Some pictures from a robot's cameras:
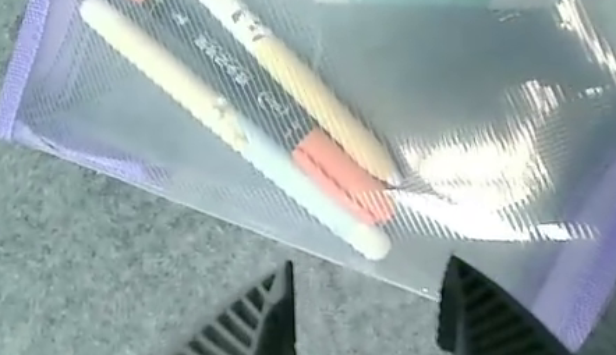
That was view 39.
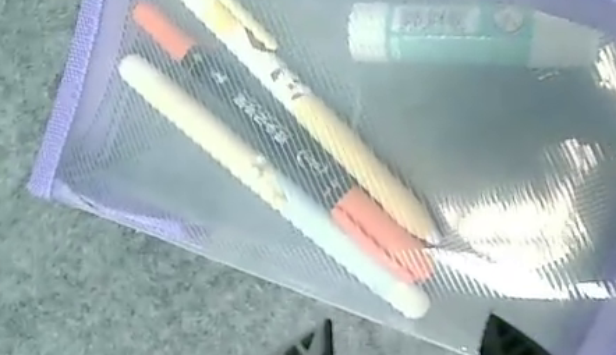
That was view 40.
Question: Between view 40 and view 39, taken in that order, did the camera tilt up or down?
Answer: Down.

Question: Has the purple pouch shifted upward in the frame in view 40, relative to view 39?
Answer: No.

